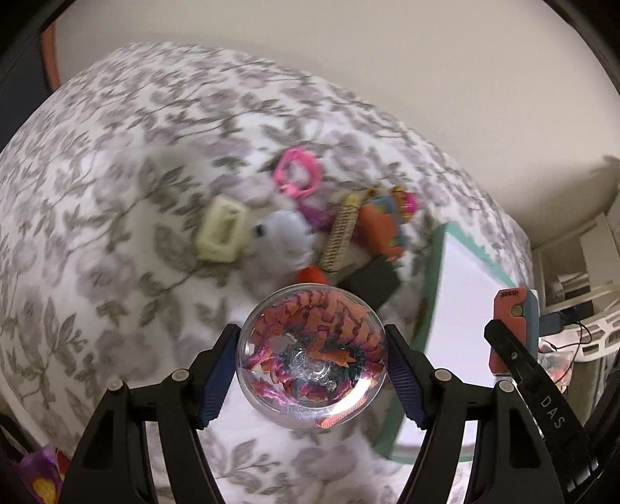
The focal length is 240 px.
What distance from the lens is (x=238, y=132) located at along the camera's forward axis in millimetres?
259

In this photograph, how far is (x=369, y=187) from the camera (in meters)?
0.289

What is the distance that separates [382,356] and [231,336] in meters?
0.067

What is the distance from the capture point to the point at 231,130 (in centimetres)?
25.6

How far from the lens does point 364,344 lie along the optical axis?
0.317ft

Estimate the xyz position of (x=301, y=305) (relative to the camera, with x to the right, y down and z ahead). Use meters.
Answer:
(-0.003, 0.016, 0.098)

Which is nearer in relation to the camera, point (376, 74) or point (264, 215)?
point (264, 215)

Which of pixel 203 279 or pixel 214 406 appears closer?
pixel 214 406

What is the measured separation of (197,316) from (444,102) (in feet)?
1.729

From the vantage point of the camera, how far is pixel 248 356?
0.301ft

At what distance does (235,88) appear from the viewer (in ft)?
0.940

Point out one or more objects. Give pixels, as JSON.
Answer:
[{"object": "clear ball", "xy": [312, 356]}]

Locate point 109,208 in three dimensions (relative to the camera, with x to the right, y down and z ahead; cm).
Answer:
(-21.2, -6.2, 18.2)

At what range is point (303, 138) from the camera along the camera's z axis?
28.2 centimetres

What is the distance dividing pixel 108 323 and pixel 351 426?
0.250m

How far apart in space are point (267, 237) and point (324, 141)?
0.195 meters

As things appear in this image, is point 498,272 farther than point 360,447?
Yes

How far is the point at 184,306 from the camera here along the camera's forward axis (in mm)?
185
